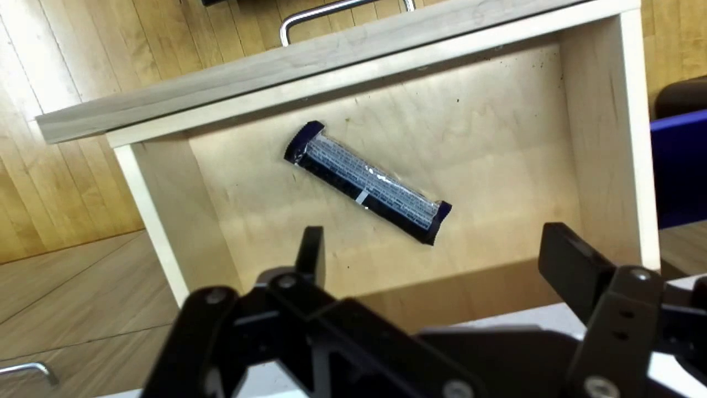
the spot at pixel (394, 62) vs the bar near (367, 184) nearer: The spot at pixel (394, 62)
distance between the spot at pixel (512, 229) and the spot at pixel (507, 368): 0.324 metres
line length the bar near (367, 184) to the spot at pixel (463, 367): 0.277 metres
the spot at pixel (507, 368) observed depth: 0.085 metres
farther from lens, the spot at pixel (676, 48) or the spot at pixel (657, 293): The spot at pixel (676, 48)
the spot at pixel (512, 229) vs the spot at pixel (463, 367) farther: The spot at pixel (512, 229)
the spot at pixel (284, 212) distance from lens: 0.388 metres
